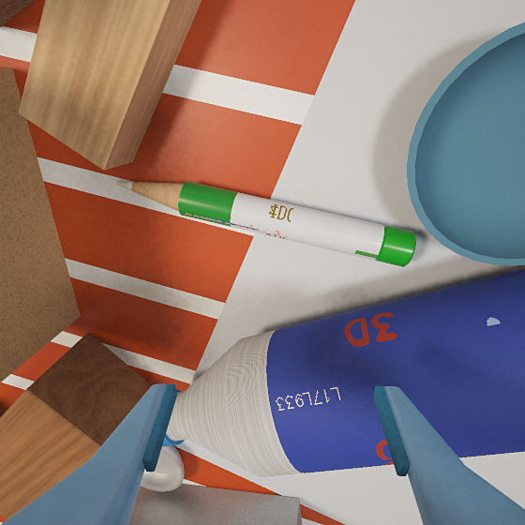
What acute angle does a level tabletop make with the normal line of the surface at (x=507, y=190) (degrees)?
90
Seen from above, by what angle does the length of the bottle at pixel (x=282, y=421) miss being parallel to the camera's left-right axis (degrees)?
23
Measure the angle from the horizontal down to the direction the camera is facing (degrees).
63
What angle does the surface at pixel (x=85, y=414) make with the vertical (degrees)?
0
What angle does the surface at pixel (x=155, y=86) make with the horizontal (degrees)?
90
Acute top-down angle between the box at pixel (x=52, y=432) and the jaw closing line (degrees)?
45
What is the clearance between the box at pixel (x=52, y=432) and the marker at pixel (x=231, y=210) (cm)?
11.4
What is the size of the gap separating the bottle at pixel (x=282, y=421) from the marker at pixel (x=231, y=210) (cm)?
1.4
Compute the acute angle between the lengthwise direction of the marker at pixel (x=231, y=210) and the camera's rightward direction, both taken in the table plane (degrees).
10
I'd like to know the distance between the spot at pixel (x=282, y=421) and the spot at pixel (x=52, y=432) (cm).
14.3
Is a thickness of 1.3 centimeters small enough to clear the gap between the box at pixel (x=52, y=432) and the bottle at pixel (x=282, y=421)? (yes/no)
Yes
